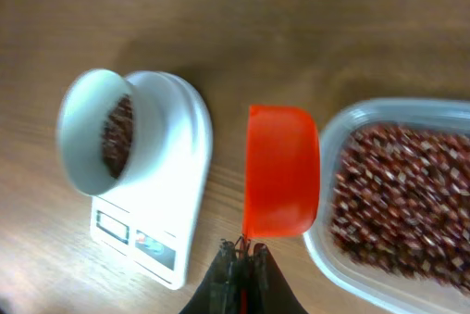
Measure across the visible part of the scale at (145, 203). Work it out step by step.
Physical size ≈ 15.0 cm
Edges: (62, 159), (203, 188)
Size in the image = √((203 − 62)² + (188 − 159)²) = 144 px
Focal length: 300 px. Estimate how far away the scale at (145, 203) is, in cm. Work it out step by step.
Distance = focal length × physical size ÷ size in the image = 300 × 15.0 ÷ 144 = 31.2 cm
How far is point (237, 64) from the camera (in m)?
0.312
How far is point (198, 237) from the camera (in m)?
0.323
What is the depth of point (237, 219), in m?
0.300
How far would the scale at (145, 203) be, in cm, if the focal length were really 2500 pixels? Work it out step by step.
Distance = focal length × physical size ÷ size in the image = 2500 × 15.0 ÷ 144 = 260.4 cm
